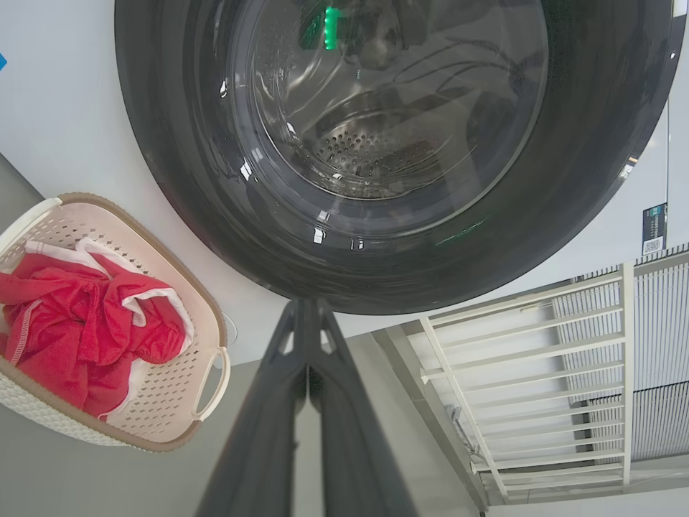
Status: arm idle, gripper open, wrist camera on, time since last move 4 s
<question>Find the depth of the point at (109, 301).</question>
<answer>roughly 36.4 cm</answer>
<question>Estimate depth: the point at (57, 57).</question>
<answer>roughly 31.2 cm</answer>
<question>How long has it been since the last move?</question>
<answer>4 s</answer>
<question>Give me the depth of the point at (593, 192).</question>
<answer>roughly 34.3 cm</answer>
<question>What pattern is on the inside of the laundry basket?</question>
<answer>Rows of small holes</answer>
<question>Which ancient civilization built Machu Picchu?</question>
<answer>The Inca</answer>
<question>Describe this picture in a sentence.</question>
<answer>A gripper points toward a front-loading washing machine with a dark round door, with a basket of red and white cloth to the left and a white railing or rack to the right.</answer>
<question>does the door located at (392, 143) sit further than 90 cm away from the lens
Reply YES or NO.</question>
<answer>NO</answer>
